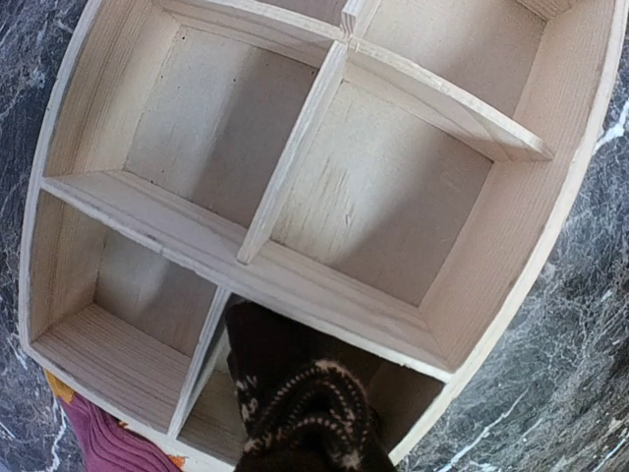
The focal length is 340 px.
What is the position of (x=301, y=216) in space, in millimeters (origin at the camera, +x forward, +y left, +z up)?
(134, 2, 8)

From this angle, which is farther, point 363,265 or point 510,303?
point 363,265

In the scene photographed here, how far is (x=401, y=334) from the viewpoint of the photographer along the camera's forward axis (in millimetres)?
103

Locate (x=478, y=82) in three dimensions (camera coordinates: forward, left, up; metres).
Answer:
(0.117, -0.071, 0.064)

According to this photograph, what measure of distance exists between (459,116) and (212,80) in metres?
0.10

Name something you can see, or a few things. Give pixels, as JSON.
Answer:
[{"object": "black-and-tan sock", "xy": [305, 414]}]

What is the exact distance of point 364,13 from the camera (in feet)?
0.26

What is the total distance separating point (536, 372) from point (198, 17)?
232 millimetres

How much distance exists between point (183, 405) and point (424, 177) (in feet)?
0.41

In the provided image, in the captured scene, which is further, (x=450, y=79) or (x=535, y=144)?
(x=450, y=79)

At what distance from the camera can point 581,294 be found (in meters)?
0.14

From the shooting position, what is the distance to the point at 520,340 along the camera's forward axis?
0.14 meters

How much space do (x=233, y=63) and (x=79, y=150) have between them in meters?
0.07

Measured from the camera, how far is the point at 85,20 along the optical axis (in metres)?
0.07

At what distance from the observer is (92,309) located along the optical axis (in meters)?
0.15

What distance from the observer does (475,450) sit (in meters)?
0.16

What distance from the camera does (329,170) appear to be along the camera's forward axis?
0.13 metres

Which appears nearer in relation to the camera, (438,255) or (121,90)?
(121,90)
